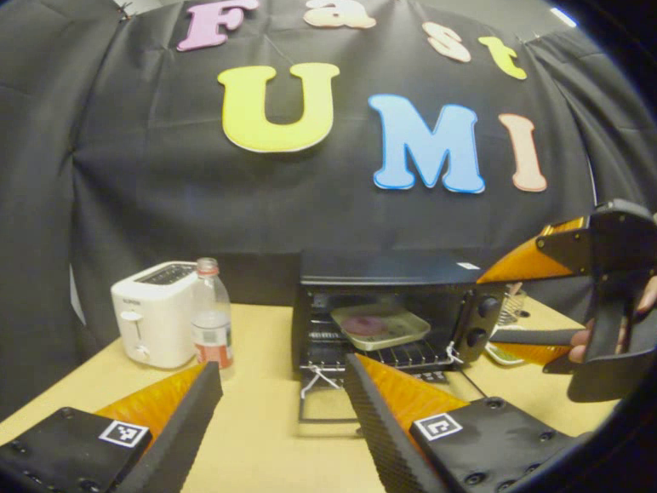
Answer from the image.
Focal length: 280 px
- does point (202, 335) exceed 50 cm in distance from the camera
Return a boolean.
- False
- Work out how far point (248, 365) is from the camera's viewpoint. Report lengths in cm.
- Approximately 44.7 cm.
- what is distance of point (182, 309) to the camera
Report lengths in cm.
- Approximately 41.6 cm.
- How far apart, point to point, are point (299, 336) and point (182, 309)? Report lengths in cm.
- Approximately 21.3 cm.
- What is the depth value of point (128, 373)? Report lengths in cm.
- Approximately 34.3 cm.
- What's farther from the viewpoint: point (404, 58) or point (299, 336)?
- Point (404, 58).
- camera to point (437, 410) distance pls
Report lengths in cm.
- Approximately 8.4 cm.
